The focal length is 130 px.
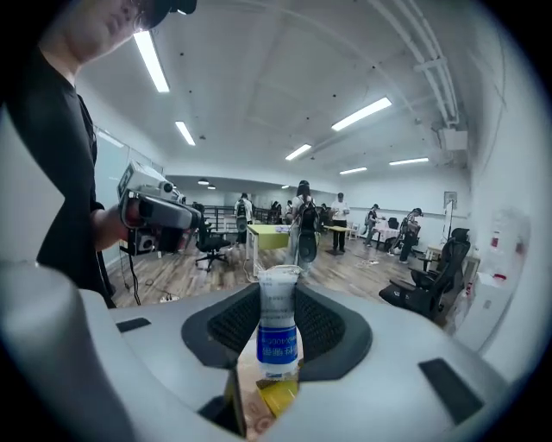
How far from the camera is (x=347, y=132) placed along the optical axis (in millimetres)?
3106

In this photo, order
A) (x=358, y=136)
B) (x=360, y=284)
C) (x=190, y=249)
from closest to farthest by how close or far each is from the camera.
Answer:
(x=360, y=284) < (x=190, y=249) < (x=358, y=136)

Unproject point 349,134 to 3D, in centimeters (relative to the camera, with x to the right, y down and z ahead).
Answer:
(218.8, -256.9, 316.6)

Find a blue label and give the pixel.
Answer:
(279, 327)

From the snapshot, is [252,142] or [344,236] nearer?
[344,236]

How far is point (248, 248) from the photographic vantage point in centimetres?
276.9

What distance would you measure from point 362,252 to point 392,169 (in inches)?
143.52

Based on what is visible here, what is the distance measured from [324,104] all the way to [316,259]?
3.733 m

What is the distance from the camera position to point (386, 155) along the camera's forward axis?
140.55 inches

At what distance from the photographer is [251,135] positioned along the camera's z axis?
13.315 feet

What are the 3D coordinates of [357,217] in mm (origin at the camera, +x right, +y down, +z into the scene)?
(3919, -160, 5701)

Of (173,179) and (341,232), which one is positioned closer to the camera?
(341,232)

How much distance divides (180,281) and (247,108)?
4.114m

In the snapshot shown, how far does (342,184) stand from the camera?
21.093 ft

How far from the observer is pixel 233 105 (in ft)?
8.724

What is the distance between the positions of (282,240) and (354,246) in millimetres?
3438

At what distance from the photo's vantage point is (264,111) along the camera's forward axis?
290.2 cm

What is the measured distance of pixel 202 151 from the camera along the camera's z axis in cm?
412.0
